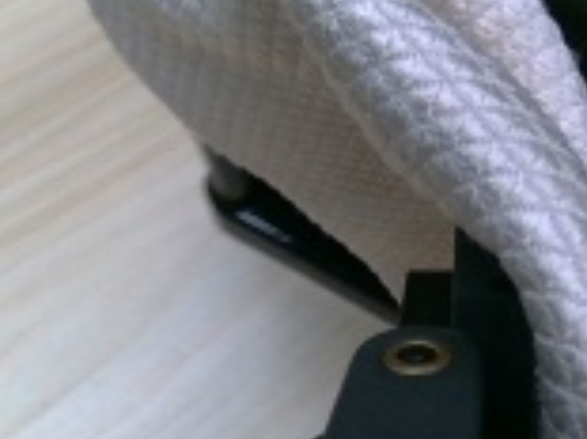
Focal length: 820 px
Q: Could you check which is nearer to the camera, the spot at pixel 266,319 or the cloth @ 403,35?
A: cloth @ 403,35
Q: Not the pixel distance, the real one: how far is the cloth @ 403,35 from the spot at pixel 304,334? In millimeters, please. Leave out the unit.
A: 157
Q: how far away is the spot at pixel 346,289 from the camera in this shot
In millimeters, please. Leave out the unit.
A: 227
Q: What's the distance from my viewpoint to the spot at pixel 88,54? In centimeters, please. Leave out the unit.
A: 28.1
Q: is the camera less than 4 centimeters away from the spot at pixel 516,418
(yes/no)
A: no
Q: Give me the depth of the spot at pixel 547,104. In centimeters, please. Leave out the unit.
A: 8.7
